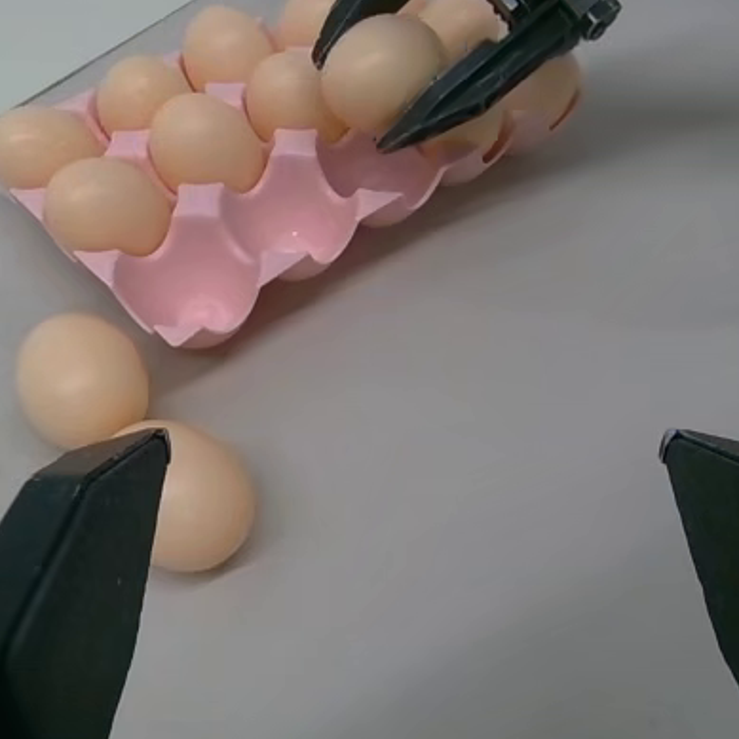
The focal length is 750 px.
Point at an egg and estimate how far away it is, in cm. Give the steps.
Pixel: (380, 67)
Opposite edges: (335, 114), (421, 23)
Apparent size = √((421 − 335)² + (114 − 23)²) = 125 px
Real size ≈ 4.3 cm
Depth = focal length × real size / apparent size = 750 × 4.3 / 125 = 25.8 cm
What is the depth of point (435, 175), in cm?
28.9
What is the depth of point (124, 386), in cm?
22.5
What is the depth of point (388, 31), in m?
0.256
